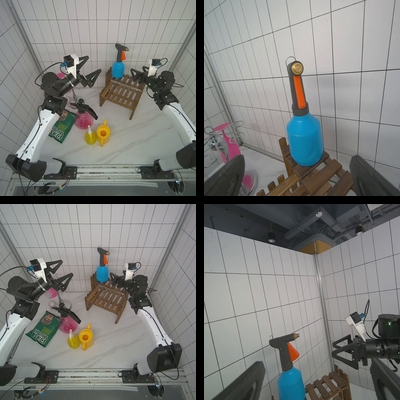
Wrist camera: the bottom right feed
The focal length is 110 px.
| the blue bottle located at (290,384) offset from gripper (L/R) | Left 7 cm. |
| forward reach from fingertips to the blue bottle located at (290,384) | 15 cm. |
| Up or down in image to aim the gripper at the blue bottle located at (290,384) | Down. |
